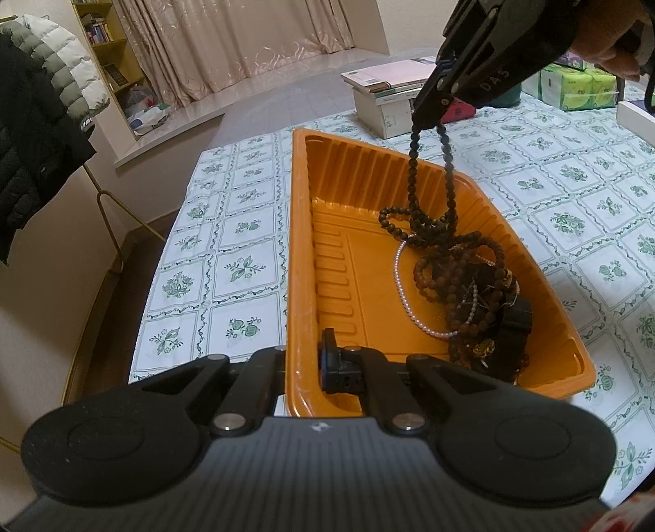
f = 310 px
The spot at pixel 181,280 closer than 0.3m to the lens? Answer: No.
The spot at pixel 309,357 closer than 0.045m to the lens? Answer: No.
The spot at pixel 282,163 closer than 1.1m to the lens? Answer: Yes.
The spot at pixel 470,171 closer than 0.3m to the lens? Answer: No.
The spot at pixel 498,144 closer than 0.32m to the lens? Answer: No.
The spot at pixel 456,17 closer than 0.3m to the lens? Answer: Yes.
